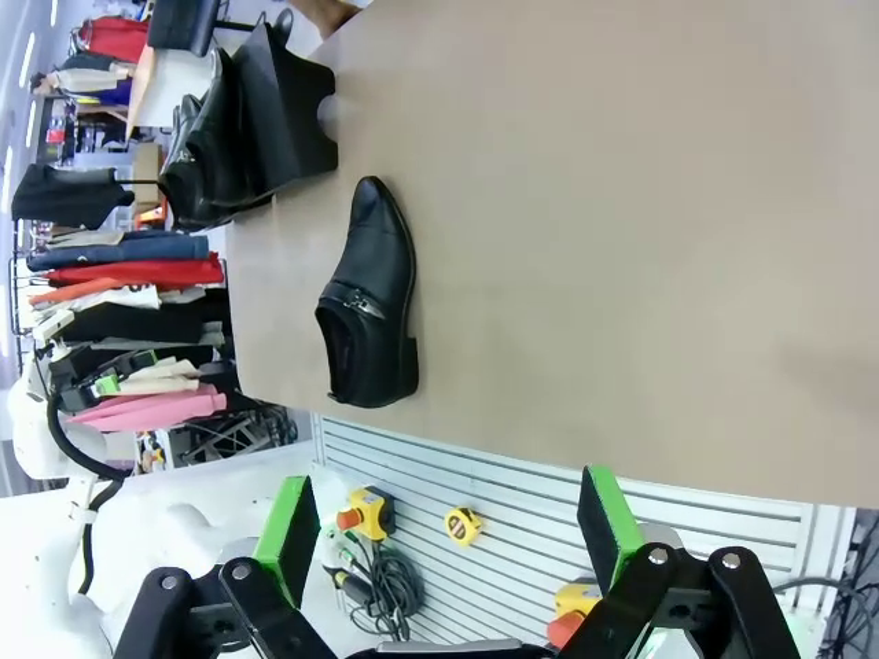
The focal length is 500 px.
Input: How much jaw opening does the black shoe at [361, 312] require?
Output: 10.1 centimeters
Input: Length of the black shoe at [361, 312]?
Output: 27.3 centimeters
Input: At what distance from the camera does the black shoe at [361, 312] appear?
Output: 54.2 centimeters
